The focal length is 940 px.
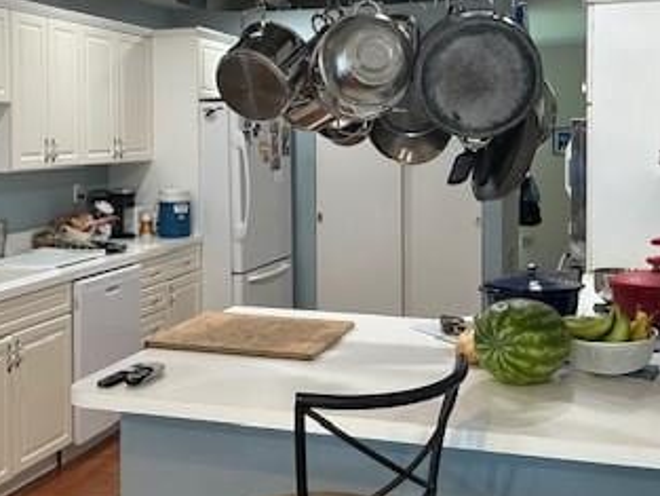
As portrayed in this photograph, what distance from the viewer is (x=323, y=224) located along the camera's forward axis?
649 centimetres

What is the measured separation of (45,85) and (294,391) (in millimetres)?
2829

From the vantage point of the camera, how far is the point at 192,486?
2.46m

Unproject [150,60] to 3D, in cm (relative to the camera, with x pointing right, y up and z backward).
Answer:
(-107, 112, -548)

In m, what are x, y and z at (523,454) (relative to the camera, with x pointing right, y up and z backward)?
(0.40, -0.43, -2.03)

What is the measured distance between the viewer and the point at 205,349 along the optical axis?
269cm

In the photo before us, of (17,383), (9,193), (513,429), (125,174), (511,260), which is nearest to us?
(513,429)

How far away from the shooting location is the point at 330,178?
643cm

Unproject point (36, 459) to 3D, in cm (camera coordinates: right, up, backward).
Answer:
(-128, -92, -414)

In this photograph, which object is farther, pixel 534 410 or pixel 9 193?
pixel 9 193

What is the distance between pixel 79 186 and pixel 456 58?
352 cm

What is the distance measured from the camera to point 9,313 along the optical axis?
3.88 metres

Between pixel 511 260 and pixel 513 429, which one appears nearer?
pixel 513 429

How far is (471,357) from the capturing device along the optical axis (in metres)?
2.53

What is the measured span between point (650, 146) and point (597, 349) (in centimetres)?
207

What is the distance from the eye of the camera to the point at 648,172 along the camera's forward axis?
425 centimetres

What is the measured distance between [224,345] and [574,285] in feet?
3.29

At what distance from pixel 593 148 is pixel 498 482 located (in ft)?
7.82

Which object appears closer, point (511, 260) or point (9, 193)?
point (9, 193)

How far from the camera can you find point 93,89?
4.91 metres

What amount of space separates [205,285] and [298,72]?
3.17 meters

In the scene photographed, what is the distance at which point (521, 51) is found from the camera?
2.34 m

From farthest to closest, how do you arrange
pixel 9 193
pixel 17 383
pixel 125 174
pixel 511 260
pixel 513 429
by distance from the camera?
pixel 511 260 → pixel 125 174 → pixel 9 193 → pixel 17 383 → pixel 513 429
